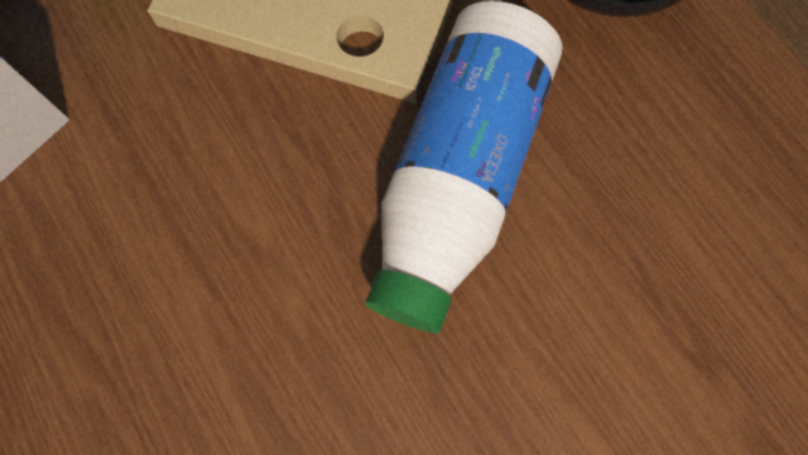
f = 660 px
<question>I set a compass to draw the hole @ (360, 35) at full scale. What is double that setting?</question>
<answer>21 millimetres</answer>
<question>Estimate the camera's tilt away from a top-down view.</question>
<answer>17 degrees</answer>
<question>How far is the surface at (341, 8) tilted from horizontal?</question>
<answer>0 degrees</answer>
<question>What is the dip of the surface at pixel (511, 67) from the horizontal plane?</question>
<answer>17 degrees</answer>
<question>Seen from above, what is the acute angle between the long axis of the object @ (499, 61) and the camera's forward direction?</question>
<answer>22 degrees</answer>
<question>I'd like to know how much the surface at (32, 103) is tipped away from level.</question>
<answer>90 degrees</answer>
